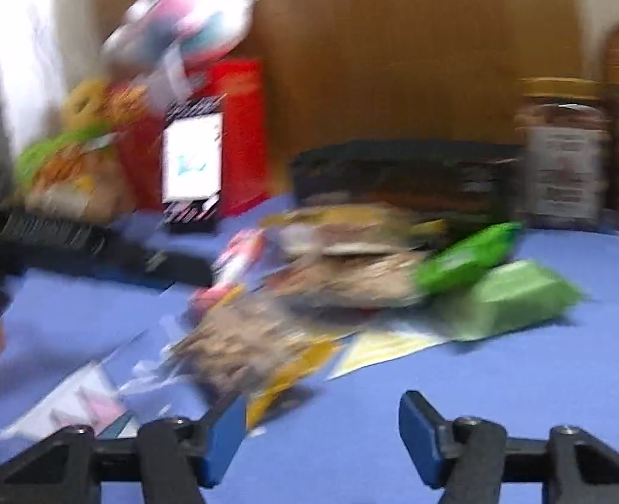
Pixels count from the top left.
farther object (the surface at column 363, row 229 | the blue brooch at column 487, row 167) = Not in view.
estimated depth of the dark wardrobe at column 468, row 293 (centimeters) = No dark wardrobe visible.
